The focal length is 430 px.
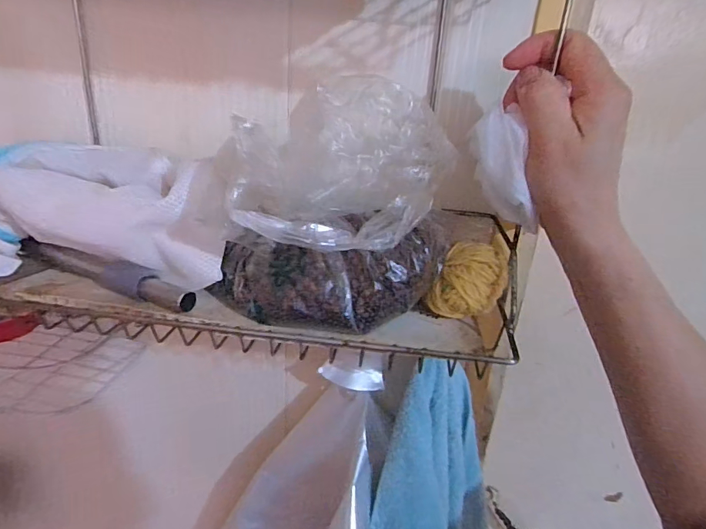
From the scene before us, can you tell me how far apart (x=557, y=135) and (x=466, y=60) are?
12.4cm

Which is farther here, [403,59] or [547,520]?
[547,520]

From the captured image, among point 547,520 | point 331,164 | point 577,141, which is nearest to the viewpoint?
point 577,141

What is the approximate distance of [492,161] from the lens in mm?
269

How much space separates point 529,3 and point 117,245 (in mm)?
340

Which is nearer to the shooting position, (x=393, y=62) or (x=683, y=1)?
(x=393, y=62)

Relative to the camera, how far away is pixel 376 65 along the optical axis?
341 millimetres

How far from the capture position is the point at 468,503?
447 millimetres

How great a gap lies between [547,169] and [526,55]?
76mm

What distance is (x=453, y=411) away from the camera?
396 millimetres

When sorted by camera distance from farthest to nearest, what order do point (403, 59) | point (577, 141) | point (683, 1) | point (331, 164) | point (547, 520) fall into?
1. point (547, 520)
2. point (683, 1)
3. point (403, 59)
4. point (331, 164)
5. point (577, 141)

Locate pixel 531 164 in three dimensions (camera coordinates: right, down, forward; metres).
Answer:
(0.109, -0.061, 0.259)

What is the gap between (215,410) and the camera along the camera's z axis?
507 mm

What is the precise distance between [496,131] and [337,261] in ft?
0.421

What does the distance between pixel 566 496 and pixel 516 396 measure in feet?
0.568

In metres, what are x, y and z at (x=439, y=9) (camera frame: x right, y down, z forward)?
(0.065, -0.190, 0.319)

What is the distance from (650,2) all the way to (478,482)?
51.5 centimetres

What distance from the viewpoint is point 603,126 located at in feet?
0.783

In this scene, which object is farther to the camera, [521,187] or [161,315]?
[161,315]

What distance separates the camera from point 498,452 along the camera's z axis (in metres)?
0.733

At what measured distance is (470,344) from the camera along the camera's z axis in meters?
0.280

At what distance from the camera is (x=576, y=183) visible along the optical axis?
0.817 feet

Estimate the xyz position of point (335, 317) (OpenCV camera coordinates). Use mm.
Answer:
(-11, 33, 270)
